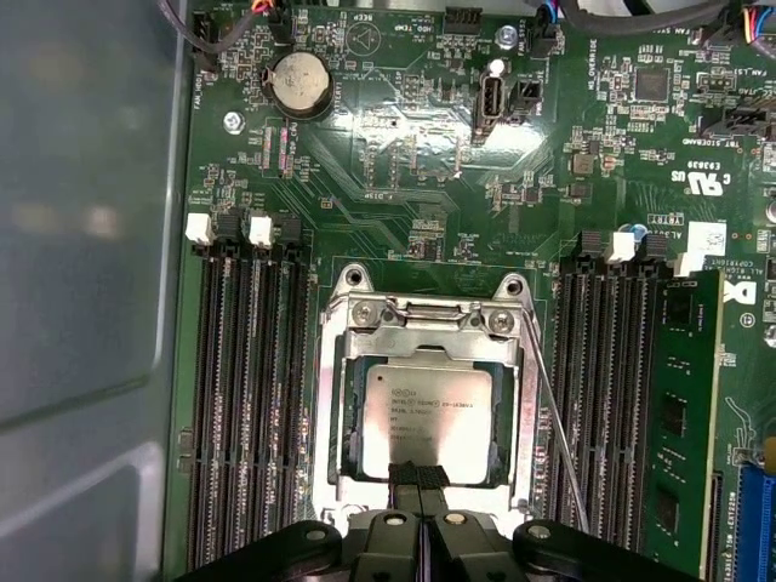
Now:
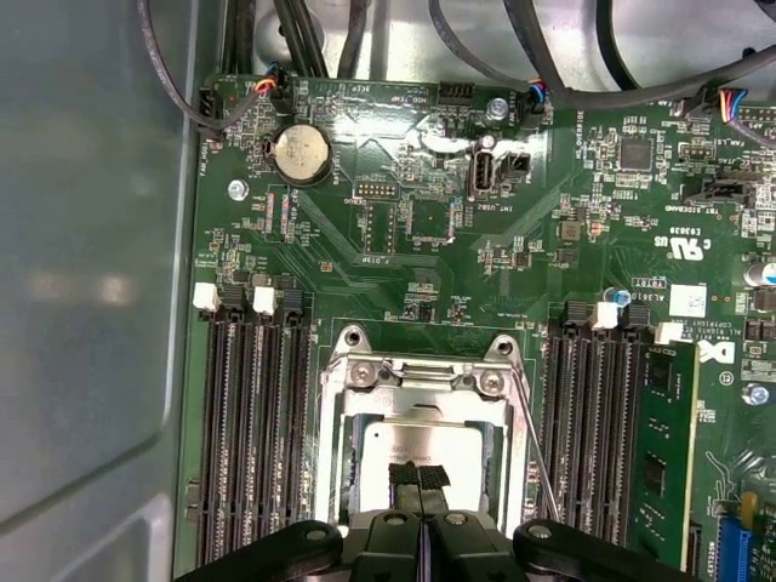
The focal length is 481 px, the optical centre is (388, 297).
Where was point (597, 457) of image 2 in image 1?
[611, 403]
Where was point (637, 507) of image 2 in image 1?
[654, 452]
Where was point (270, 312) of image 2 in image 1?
[268, 244]
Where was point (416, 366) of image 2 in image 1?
[421, 305]
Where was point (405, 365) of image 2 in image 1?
[410, 304]
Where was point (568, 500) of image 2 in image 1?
[581, 447]
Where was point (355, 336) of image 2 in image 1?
[357, 276]
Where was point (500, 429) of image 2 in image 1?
[510, 371]
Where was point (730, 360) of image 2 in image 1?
[751, 301]
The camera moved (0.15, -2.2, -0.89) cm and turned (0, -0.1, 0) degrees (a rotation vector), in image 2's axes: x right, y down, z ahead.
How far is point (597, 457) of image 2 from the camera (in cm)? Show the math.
Match in image 1: (611, 403)
Lens distortion: small
Corrected for the turn = (611, 403) rotated by (0, 0.1, 0) degrees = (612, 403)
Shift in y = 403 − 457 = -54 px
Pixels from centre = 403 − 297 = 106 px
Depth = (focal length × move down − pixels from centre × move ahead) ÷ shift = (481 × (-2.2) − 106 × (-0.89)) ÷ (-54) = (-1058.2 − (-94.34)) ÷ (-54) = -963.86 ÷ (-54) = 17.8 cm
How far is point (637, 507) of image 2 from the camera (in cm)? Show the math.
Match in image 1: (654, 452)
Lens distortion: small
Corrected for the turn = (654, 452) rotated by (0, 0.1, 0) degrees = (655, 452)
Shift in y = 452 − 507 = -55 px
Pixels from centre = 452 − 297 = 155 px
Depth = (focal length × move down − pixels from centre × move ahead) ÷ shift = (481 × (-2.2) − 155 × (-0.89)) ÷ (-55) = (-1058.2 − (-137.95)) ÷ (-55) = -920.25 ÷ (-55) = 16.7 cm
